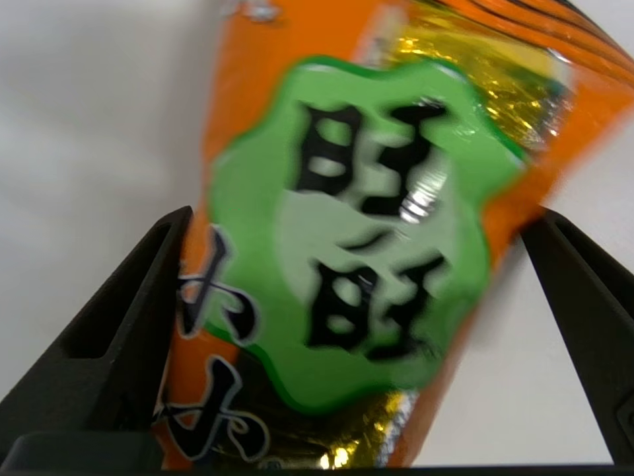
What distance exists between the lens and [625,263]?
11.0cm

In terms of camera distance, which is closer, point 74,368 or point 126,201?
point 74,368

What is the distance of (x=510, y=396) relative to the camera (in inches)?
4.76

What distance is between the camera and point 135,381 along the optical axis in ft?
0.26

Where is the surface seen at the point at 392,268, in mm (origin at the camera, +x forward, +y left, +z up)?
(74, -13, -5)

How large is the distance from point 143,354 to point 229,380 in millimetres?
19

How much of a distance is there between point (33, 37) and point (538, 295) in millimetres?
157

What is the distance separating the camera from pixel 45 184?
0.13 metres

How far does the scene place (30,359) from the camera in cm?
14.1

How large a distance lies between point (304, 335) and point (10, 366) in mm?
122

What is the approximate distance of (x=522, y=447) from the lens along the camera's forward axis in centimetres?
12.3

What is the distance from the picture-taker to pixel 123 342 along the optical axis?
3.00 inches

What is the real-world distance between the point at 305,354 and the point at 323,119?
0.04m

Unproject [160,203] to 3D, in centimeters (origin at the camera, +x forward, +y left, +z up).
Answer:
(12.5, 4.5, 1.0)

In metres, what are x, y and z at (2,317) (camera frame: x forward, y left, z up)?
(0.139, 0.101, -0.025)

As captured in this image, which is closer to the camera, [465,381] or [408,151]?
[408,151]

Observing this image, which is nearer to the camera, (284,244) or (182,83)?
(284,244)

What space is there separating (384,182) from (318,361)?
0.03 m

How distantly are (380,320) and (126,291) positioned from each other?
0.05 metres

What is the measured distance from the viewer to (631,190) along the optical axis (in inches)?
4.20

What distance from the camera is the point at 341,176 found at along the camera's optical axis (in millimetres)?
74
